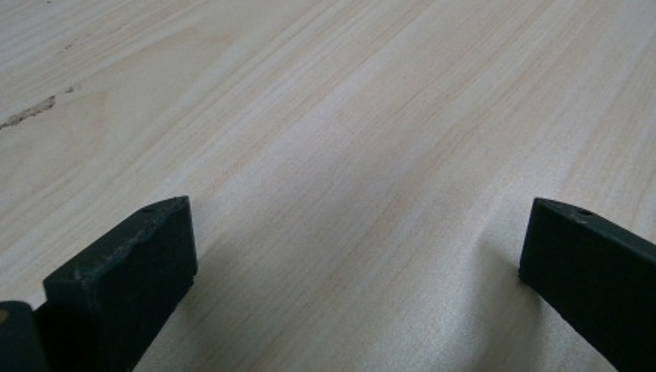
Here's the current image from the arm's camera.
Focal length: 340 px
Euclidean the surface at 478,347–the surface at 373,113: 84 mm
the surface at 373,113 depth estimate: 127 mm
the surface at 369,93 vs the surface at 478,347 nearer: the surface at 478,347
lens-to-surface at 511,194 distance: 112 mm
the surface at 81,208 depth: 111 mm
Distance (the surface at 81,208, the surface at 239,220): 53 mm
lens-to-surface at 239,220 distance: 109 mm
